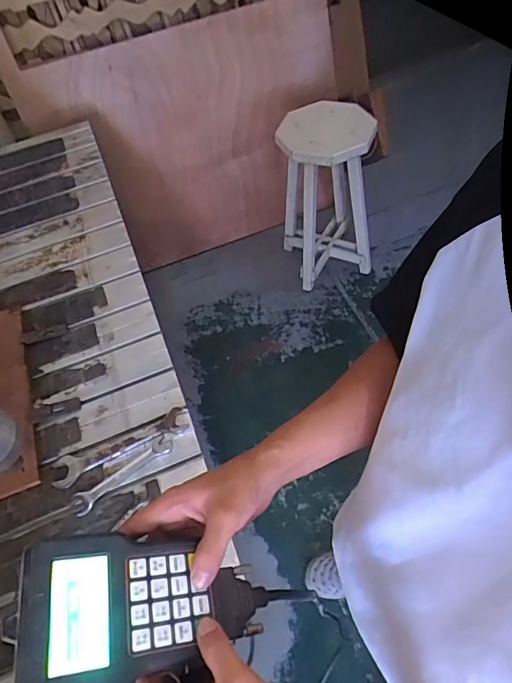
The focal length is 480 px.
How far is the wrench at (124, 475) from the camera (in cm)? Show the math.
Edges: (77, 513), (173, 441)
Actual size parallel to the image plane ≈ 21.0 cm
Apparent size = √((173 - 77)² + (513 - 441)²) = 120 px
Distance from the camera = focal length · actual size / apparent size = 480 · 21.0 / 120 = 84.0 cm
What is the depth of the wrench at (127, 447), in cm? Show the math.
Edges: (52, 483), (189, 417)
Actual size parallel to the image plane ≈ 27.7 cm
Apparent size = √((189 - 52)² + (483 - 417)²) = 152 px
Distance from the camera = focal length · actual size / apparent size = 480 · 27.7 / 152 = 87.5 cm
